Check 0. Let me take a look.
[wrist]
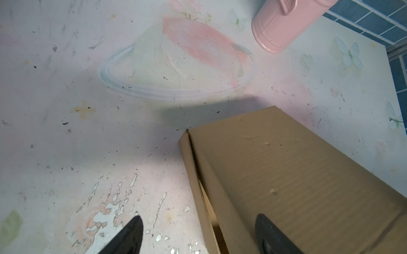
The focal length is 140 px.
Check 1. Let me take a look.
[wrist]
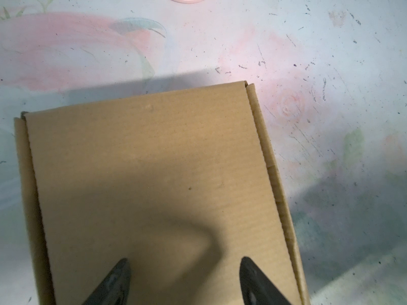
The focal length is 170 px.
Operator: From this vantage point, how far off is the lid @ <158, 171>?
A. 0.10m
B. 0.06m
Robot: A
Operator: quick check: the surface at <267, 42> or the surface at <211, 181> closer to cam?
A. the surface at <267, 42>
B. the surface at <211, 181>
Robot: B
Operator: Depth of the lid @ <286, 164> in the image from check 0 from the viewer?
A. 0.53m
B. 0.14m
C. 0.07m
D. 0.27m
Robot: B
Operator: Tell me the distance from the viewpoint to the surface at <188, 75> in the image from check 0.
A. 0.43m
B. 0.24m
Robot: B
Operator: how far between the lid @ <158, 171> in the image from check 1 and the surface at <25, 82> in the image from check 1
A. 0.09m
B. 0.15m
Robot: B
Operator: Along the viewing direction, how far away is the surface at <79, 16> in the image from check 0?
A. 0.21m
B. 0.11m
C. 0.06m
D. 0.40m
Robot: A
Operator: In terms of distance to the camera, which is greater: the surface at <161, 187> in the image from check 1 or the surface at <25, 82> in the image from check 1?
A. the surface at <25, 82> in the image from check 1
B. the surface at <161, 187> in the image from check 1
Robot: A
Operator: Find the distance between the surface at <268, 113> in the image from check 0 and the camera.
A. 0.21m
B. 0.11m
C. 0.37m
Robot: A
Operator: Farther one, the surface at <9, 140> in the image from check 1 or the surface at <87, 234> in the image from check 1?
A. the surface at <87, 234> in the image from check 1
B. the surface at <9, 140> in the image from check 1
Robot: B
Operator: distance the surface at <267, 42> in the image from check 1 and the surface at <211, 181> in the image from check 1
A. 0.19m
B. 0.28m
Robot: A
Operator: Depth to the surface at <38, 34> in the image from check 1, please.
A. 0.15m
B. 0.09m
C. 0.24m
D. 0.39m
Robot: A
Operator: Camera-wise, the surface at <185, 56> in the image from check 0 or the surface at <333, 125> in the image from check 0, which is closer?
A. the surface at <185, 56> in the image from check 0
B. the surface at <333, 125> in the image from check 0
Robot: A
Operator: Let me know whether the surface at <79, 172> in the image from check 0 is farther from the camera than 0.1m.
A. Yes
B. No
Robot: A
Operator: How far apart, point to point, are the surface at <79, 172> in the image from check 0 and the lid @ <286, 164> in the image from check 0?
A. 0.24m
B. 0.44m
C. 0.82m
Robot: A
